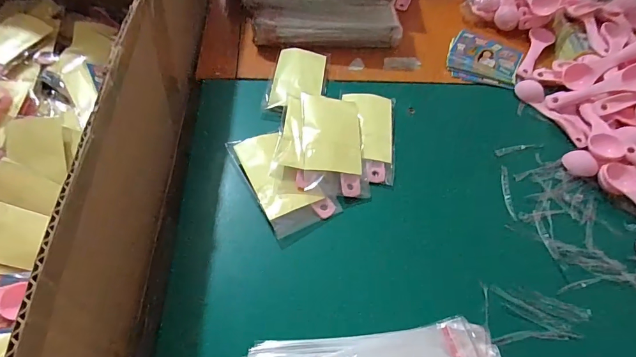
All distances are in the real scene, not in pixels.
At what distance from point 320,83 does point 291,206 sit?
17.8 cm

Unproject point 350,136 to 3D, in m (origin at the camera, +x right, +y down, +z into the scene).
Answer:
(0.034, -0.045, 0.393)

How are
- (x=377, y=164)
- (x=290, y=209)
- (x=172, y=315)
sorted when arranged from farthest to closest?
1. (x=377, y=164)
2. (x=290, y=209)
3. (x=172, y=315)

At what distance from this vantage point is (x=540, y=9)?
1.719 ft

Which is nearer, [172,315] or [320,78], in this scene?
[172,315]

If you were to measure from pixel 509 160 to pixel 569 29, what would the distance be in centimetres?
24.3

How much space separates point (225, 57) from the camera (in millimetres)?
482

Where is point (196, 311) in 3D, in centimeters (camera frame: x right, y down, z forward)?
(-9.9, 10.9, 30.1)

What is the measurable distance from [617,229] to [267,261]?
0.354 meters

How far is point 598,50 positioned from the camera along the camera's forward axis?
47.8 centimetres

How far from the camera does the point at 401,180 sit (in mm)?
387

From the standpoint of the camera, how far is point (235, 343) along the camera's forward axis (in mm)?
300

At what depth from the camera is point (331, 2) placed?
48.6cm

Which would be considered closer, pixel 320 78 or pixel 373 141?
pixel 373 141

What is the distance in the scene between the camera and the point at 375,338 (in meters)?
0.293

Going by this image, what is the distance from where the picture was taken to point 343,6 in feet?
1.604

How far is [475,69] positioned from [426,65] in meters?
0.067

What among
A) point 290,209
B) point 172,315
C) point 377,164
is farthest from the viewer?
point 377,164

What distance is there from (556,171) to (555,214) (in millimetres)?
59

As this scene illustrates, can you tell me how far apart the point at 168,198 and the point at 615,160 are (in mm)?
485

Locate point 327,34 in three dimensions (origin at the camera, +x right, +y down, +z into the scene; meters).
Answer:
(0.013, -0.189, 0.483)

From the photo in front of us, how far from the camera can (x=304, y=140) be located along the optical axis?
1.232 feet

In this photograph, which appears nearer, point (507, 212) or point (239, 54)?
point (507, 212)
